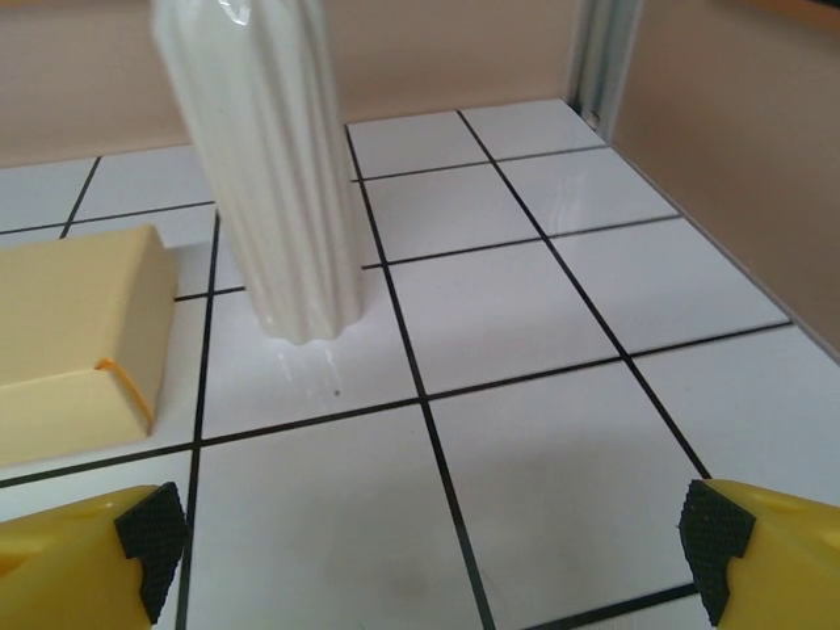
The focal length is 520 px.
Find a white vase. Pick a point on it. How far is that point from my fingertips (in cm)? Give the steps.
Where the fingertips would meet: at (431, 511), depth ≈ 9.3 cm
White vase: at (269, 171), depth ≈ 19.1 cm
Ahead = object depth − fingertip depth = 19.1 − 9.3 = 9.8 cm
Right of the fingertips ≈ -5.8 cm
Down from the fingertips ≈ -9.0 cm
Total distance = √(ahead² + right² + down²) = √(9.8² + (-5.8)² + (-9.0)²) = 14.5 cm
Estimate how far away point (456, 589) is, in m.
0.177
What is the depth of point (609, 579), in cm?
17.7
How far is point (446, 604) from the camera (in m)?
0.173
